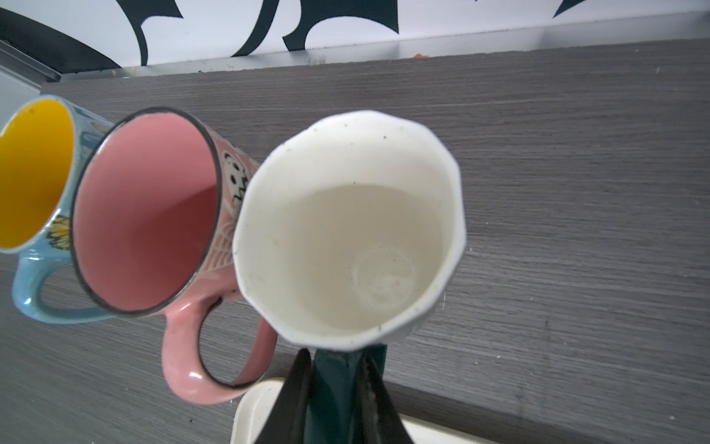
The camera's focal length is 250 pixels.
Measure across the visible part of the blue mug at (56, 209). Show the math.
Actual size ≈ 12.8 cm
Edges: (56, 96), (56, 323)
Apparent size = 323 - 96 = 227 px
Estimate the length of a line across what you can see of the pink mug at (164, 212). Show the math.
Actual size ≈ 11.9 cm
Edges: (153, 107), (186, 400)
Apparent size = √((186 - 153)² + (400 - 107)²) = 295 px
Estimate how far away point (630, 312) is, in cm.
15.2
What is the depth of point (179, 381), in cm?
9.9
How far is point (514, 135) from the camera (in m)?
0.19
